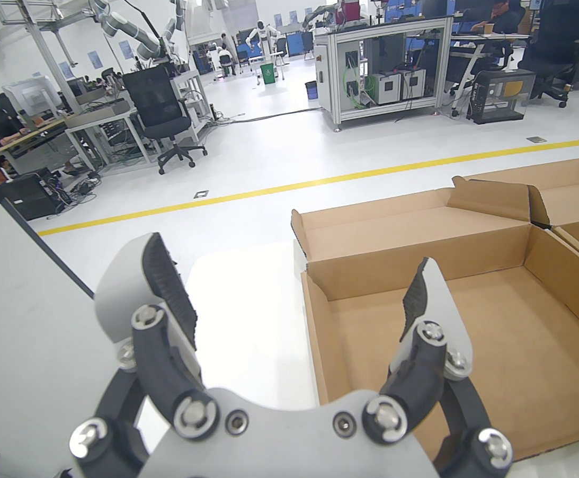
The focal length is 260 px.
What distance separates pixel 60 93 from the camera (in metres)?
3.48

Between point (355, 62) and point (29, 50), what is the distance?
4474 millimetres

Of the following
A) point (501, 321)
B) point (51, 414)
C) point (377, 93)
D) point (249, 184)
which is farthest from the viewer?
point (377, 93)

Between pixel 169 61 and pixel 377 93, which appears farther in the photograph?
pixel 169 61

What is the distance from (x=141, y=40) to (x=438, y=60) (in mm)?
3310

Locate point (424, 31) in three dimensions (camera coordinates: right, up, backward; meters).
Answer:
(1.470, 2.268, -2.657)

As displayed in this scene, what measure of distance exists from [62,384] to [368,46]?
3.63 metres

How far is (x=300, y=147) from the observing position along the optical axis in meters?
2.77

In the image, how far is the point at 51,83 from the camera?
3.24 m

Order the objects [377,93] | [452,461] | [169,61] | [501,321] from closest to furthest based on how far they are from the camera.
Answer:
[452,461], [501,321], [377,93], [169,61]

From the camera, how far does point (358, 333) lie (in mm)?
314

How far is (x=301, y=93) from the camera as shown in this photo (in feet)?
15.59

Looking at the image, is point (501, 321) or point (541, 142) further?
point (541, 142)

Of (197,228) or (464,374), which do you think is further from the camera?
(197,228)

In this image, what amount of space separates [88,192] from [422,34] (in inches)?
167.55

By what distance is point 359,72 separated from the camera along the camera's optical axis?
8.854 ft

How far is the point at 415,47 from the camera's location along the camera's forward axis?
330.5cm

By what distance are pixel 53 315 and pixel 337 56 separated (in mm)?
2964

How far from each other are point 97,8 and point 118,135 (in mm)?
1638

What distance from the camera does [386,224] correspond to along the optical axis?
17.05 inches

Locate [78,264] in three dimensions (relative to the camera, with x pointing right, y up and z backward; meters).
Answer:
(-1.634, -0.193, -1.888)

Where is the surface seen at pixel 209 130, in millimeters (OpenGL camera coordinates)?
(-1256, 1700, -3973)

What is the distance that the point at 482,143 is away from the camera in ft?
7.09
